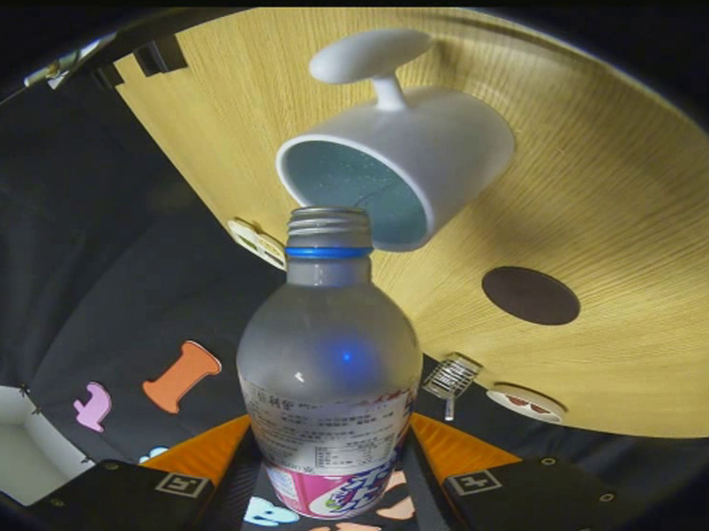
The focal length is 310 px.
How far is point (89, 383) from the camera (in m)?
0.633
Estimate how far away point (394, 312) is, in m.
0.097
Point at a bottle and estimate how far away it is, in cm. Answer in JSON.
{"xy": [327, 352], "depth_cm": 8.4}
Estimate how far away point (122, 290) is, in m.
0.665
